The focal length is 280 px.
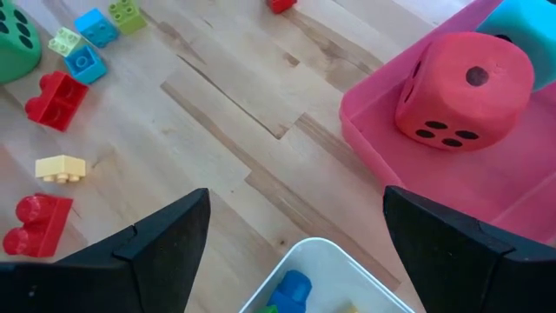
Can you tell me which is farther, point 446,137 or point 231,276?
point 231,276

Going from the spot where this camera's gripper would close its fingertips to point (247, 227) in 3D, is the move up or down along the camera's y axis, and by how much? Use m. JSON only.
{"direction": "down", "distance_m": 0.056}

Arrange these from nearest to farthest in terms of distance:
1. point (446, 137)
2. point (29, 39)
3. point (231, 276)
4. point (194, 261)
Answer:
1. point (194, 261)
2. point (446, 137)
3. point (231, 276)
4. point (29, 39)

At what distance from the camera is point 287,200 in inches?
11.68

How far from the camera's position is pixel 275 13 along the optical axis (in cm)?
34.6

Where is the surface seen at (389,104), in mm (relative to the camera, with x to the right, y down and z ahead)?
(122, -55, 307)

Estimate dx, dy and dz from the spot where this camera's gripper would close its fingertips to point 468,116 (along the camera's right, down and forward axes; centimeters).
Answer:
(13.9, -4.9, 11.0)

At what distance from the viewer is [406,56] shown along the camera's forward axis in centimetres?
25.7

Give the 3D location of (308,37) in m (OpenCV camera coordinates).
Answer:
(0.037, -0.140, 0.336)

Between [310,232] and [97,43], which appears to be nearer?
[310,232]

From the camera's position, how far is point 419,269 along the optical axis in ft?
0.28

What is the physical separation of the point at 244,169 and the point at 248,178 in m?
0.01

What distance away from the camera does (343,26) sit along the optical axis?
1.099 feet

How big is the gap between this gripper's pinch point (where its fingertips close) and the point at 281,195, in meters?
0.19

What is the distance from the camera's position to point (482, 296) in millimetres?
63

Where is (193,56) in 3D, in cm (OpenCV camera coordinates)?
(-10.3, -12.0, 34.3)

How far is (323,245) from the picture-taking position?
22.2 centimetres

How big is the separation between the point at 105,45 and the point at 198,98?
14.9cm

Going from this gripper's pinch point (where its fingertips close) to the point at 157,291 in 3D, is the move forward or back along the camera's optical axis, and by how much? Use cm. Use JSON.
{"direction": "back", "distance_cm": 4.2}

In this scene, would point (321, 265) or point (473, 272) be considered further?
point (321, 265)

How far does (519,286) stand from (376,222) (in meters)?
0.24

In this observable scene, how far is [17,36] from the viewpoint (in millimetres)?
329

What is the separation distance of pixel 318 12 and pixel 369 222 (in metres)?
0.25

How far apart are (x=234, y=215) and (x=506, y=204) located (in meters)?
0.27

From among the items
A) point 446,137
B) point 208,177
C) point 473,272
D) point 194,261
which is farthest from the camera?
point 208,177

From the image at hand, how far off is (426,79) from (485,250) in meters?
0.20

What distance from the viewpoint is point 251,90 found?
327 mm
